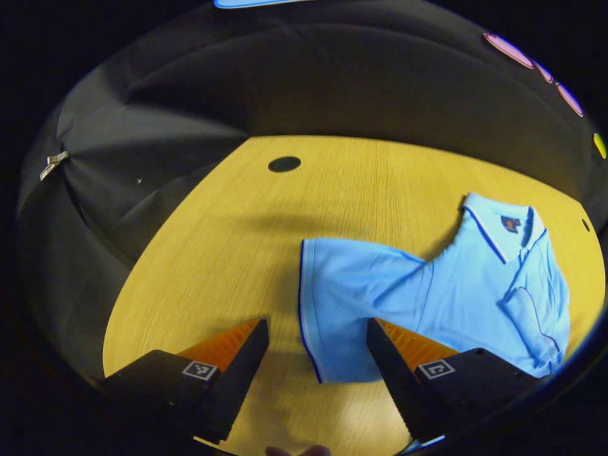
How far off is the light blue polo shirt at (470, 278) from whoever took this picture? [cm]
14.2

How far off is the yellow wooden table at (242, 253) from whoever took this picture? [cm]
19.6

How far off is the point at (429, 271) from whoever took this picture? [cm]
15.4

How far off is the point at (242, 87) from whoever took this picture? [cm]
28.1

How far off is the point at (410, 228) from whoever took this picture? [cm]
19.5

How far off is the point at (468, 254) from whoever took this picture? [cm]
15.9

